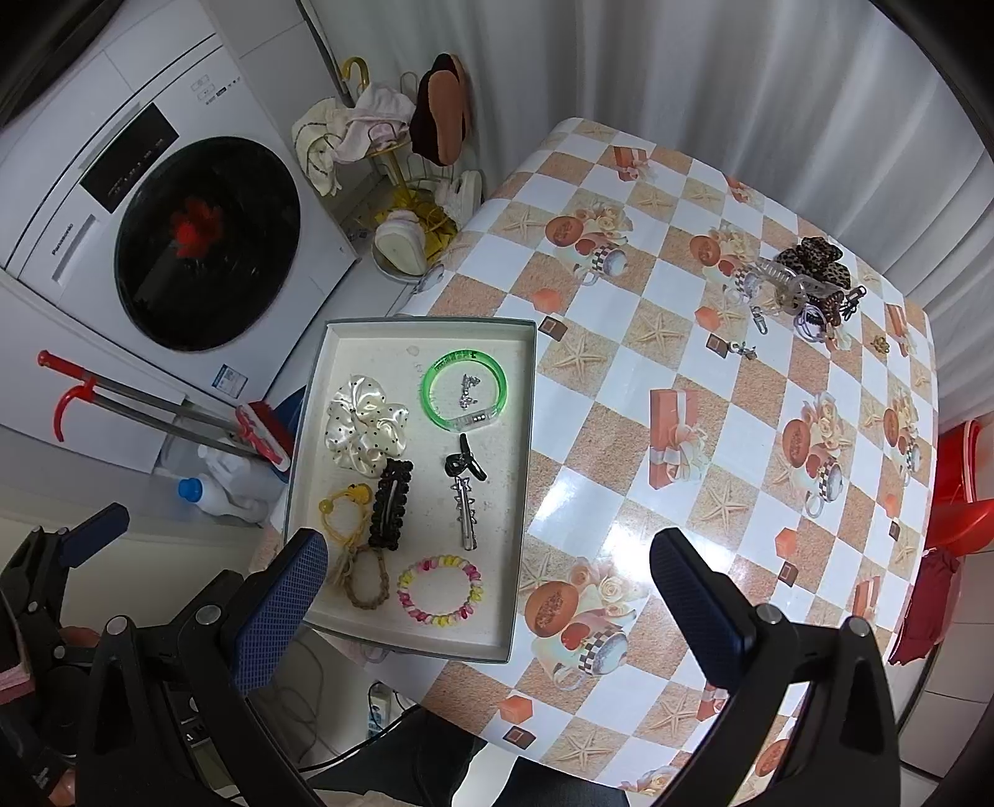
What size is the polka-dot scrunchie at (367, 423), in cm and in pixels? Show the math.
Physical size ≈ 7.3 cm
Opposite edges: (334, 462), (388, 402)
Apparent size = √((388 − 334)² + (462 − 402)²) = 81 px
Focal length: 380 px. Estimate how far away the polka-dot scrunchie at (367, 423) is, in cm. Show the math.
Distance = focal length × physical size ÷ apparent size = 380 × 7.3 ÷ 81 = 34.2 cm
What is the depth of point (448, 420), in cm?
33.4
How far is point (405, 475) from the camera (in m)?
0.33
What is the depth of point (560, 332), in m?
0.36
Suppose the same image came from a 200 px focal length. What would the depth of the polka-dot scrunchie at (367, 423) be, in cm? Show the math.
Distance = focal length × physical size ÷ apparent size = 200 × 7.3 ÷ 81 = 18.0 cm
